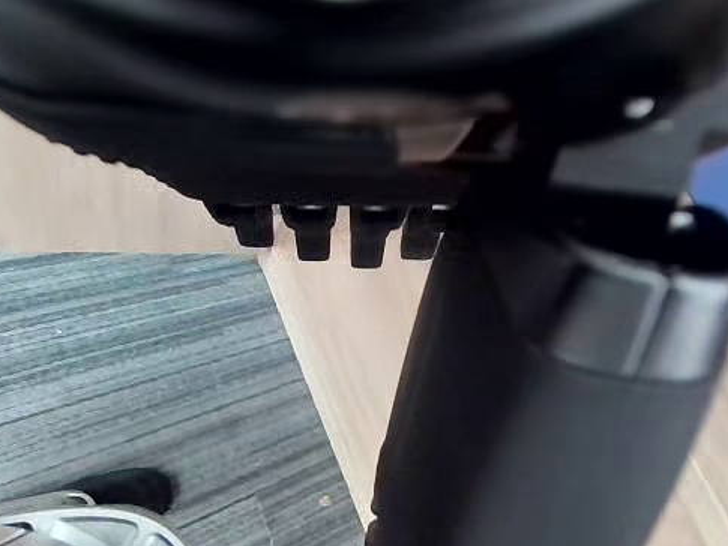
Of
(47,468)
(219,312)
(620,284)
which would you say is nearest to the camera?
(620,284)

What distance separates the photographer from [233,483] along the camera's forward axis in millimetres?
528

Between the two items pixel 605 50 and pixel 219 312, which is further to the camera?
pixel 219 312

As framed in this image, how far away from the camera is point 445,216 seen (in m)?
0.091

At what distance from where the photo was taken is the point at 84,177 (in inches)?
15.98

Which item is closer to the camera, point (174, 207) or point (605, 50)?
point (605, 50)

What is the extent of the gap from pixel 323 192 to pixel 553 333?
1.50 inches

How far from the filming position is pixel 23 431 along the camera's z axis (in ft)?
1.525

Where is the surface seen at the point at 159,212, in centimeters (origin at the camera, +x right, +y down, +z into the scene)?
(-22.0, -6.5, 48.1)

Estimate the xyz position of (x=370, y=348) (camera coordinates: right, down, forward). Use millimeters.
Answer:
(8, 105, 610)

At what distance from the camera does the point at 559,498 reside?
4.4cm

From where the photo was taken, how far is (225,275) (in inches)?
24.84

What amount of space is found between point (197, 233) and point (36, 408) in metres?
0.268

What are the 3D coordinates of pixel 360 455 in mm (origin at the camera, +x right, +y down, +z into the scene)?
(-4, 234, 556)

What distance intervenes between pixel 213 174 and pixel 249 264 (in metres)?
0.610

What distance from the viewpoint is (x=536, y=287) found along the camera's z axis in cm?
4.3

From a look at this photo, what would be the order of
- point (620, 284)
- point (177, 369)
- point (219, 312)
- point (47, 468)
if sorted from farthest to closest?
1. point (219, 312)
2. point (177, 369)
3. point (47, 468)
4. point (620, 284)

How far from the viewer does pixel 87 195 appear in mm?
430

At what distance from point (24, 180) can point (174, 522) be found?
15.41 inches

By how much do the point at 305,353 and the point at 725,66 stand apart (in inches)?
23.16

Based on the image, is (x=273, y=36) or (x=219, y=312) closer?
(x=273, y=36)

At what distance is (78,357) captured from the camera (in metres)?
0.515

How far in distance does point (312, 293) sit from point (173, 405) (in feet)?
0.748
